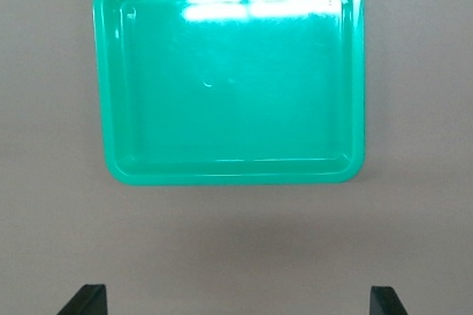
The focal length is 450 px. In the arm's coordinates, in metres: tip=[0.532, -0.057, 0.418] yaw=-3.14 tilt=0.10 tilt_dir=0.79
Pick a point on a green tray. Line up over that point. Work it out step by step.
Green tray: at (230, 76)
Where the gripper would land: (284, 123)
Gap right in the picture ~ -0.068 m
Gap up in the picture ~ 0.062 m
Picture right, in the arm's axes = (cos(yaw), sin(yaw)) = (cos(-3.14), sin(-3.14)) = (-1.000, -0.002)
Picture up, in the arm's axes = (-sin(yaw), cos(yaw)) = (0.002, -1.000)
Move = gap right * picture right + gap up * picture up = -0.068 * (-1.000, -0.002) + 0.062 * (0.002, -1.000) = (0.068, -0.062) m
Goal = tip + move = (0.532, -0.057) + (0.068, -0.062) = (0.600, -0.119) m
Distance to move = sqrt(0.068**2 + (-0.062)**2) = 0.092 m
Lined up already (within 0.02 m)? 0.092 >= 0.02, so no
